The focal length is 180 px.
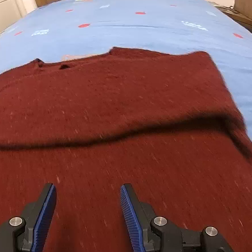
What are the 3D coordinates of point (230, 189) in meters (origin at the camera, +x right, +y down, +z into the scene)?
(0.108, 0.058, 0.145)

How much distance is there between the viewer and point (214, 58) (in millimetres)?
345

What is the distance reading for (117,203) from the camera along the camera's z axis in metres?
0.148

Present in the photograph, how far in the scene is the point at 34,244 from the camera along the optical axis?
5.4 cm

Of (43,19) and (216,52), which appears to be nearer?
(216,52)

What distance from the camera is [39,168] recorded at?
0.168 m

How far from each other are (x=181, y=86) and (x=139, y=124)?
0.086 metres

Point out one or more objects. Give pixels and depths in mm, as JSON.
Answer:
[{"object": "dark red knitted sweater", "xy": [93, 123], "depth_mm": 197}, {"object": "blue cartoon-print bedsheet", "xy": [150, 20], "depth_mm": 537}]

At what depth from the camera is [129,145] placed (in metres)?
0.188

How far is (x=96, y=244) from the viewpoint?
12.7cm

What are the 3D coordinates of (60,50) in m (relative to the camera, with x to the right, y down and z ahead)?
(-0.157, -0.195, 0.396)

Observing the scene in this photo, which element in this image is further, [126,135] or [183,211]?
[126,135]

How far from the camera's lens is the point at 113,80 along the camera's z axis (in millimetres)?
249

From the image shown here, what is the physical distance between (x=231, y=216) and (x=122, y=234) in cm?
10.6

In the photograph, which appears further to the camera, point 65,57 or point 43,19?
point 43,19

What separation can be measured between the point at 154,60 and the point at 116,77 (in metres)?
0.077

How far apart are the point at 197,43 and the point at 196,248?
460 millimetres

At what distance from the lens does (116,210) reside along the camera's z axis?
145mm
